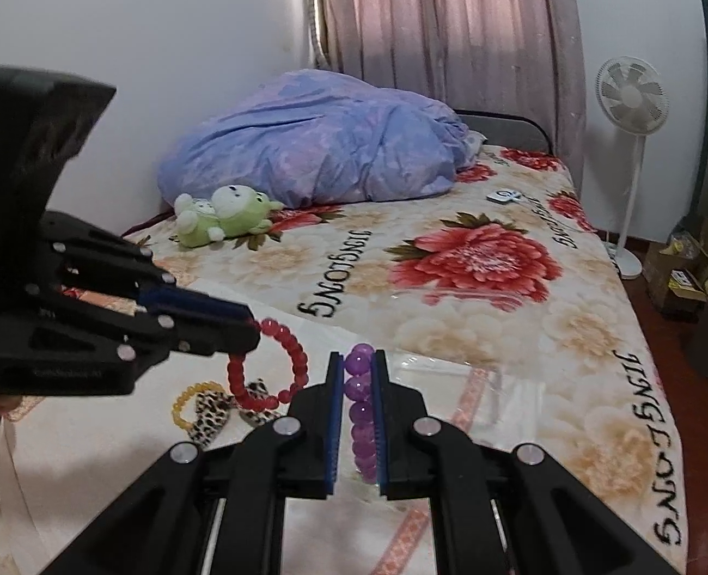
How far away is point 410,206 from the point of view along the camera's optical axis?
76.4 cm

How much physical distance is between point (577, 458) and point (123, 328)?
13.31 inches

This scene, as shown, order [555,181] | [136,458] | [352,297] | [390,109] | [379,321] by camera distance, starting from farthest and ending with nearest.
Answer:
[555,181] > [390,109] > [352,297] > [379,321] > [136,458]

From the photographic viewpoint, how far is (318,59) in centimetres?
139.8

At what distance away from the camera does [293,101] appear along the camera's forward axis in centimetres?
88.2

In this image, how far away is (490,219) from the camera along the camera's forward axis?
2.125 ft

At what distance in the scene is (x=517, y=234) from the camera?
588 mm

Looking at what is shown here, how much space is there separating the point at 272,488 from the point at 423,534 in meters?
0.211

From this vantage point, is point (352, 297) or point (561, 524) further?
point (352, 297)

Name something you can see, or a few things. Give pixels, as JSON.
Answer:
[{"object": "white cloth", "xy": [86, 462]}, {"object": "purple bead bracelet", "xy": [361, 418]}, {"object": "yellow bead bracelet", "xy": [190, 402]}]

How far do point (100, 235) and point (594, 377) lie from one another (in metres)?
0.460

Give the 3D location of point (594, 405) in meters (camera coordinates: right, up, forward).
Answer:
(0.249, -0.125, 0.265)

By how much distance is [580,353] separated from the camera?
1.090ft

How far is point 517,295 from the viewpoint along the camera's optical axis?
0.429m

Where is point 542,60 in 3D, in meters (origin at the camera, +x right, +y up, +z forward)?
(0.805, 0.965, 1.009)

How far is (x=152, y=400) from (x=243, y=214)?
0.431 meters

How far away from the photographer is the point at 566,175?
1053 millimetres

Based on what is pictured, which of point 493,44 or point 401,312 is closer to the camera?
point 401,312
